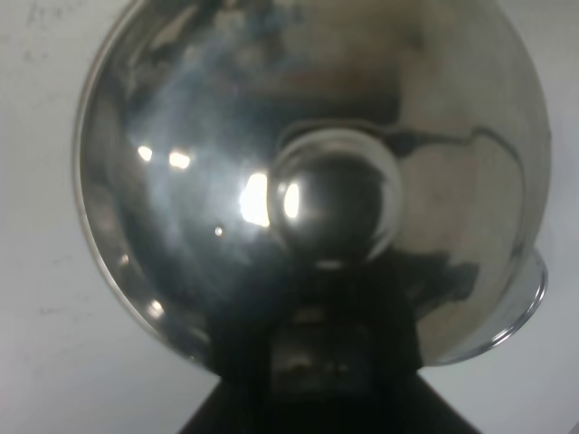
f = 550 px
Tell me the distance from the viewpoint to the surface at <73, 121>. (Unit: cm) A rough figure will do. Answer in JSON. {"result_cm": 21}
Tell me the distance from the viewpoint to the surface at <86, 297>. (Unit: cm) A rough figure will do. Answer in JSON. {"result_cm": 27}
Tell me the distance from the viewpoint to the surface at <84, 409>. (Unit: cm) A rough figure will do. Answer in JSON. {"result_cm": 33}
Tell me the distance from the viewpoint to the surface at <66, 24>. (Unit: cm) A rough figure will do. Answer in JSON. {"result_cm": 19}
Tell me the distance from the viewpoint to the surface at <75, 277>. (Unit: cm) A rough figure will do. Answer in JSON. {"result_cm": 26}
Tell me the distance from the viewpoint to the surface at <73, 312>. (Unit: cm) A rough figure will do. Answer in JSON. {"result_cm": 28}
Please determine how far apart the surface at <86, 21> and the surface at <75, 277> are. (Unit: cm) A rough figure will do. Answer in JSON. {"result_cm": 12}
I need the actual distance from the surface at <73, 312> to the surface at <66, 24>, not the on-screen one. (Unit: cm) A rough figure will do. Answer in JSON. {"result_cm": 15}
